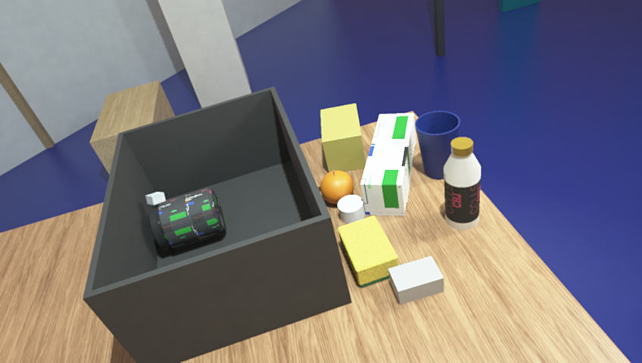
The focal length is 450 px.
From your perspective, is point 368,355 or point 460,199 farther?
point 460,199

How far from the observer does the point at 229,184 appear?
0.925 meters

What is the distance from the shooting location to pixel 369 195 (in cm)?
74.6

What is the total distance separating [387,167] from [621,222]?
1273 millimetres

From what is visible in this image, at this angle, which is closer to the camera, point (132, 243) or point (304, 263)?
point (304, 263)

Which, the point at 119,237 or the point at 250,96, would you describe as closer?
the point at 119,237

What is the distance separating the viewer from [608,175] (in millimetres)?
1779

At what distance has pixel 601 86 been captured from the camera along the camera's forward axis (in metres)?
2.265

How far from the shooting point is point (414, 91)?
2597mm

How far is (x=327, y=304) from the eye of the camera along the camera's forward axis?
631 mm

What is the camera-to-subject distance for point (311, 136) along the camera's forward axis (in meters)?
2.431

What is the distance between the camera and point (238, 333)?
617 mm

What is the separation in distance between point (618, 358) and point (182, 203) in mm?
646

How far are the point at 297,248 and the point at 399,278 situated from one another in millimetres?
161

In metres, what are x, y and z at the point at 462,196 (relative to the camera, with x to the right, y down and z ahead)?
(0.210, 0.022, 0.665)

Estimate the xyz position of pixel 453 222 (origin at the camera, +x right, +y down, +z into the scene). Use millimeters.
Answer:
(208, 65, 708)

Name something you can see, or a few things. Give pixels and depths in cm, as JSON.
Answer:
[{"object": "sponge", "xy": [368, 251], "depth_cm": 65.8}, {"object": "cup", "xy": [436, 144], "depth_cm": 75.4}, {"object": "bottle", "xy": [462, 185], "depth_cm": 65.3}, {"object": "box", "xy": [342, 138], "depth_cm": 83.9}]

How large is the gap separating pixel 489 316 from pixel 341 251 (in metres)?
0.240
